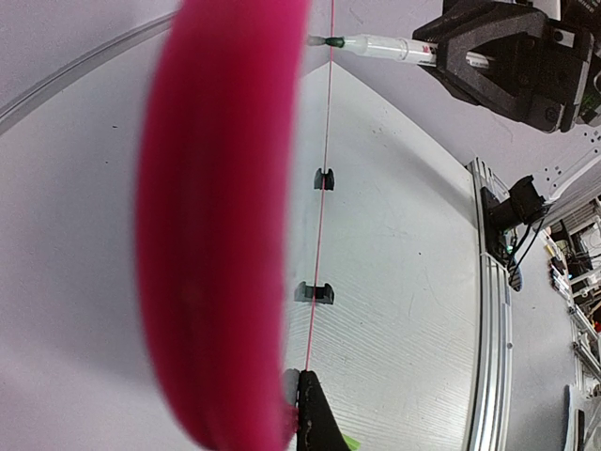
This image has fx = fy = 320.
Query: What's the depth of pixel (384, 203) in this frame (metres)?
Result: 0.476 m
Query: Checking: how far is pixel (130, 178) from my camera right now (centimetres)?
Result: 30.7 cm
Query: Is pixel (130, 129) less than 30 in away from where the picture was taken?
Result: yes
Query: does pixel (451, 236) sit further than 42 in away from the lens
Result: no
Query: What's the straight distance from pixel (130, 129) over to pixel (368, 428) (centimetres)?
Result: 43.2 cm
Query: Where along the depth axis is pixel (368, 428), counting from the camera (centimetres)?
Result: 28.6 cm
